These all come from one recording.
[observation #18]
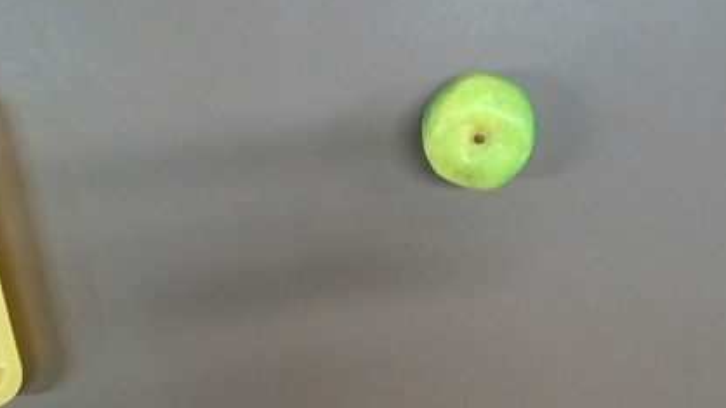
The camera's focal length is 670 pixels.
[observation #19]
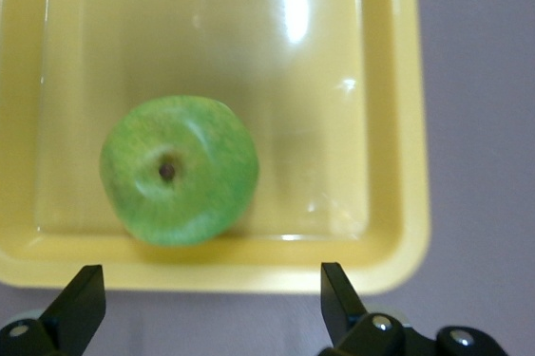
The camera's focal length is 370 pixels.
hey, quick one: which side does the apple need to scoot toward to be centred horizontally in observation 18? left
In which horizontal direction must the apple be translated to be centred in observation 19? right
